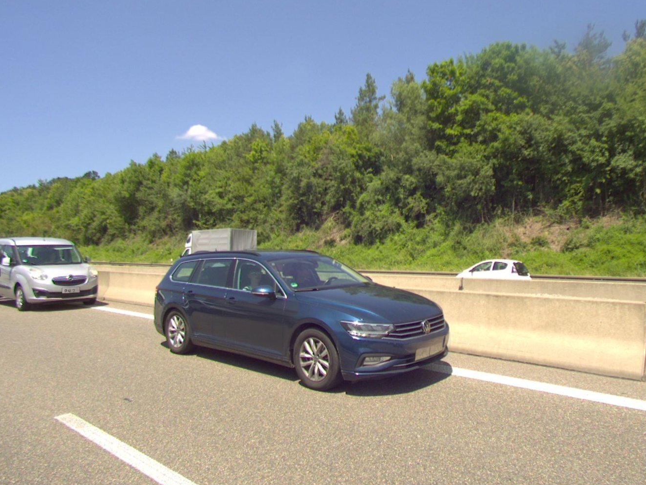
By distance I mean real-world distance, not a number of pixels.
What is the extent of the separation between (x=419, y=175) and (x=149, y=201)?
49200 millimetres

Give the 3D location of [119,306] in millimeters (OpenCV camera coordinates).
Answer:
(-5465, 1677, 13591)

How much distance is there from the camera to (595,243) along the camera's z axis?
3010 cm

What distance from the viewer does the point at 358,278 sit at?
673cm

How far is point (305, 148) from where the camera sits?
54379mm

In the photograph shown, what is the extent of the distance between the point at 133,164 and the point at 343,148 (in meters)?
44.4

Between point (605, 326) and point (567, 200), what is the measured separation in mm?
32324

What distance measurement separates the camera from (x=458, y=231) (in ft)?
120

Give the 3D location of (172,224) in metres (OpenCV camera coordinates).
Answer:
(-21.44, -2.59, 71.78)

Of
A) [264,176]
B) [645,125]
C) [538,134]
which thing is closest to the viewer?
[645,125]

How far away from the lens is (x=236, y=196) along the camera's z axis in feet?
192

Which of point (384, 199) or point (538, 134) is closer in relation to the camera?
point (538, 134)

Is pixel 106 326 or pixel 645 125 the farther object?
pixel 645 125

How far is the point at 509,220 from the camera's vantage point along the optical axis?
36.6 meters

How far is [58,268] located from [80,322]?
3.18 metres

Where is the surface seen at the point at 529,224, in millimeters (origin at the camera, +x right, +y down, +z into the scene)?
(15486, -1301, 35680)

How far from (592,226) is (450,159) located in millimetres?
13503

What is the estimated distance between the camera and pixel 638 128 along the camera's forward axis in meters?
31.0

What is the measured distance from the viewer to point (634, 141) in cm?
3102

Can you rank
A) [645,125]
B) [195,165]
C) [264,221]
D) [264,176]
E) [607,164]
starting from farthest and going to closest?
[195,165] > [264,176] > [264,221] > [607,164] > [645,125]

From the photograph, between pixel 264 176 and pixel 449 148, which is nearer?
pixel 449 148

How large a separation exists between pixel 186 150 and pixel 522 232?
179 feet

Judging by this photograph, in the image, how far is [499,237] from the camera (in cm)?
3484
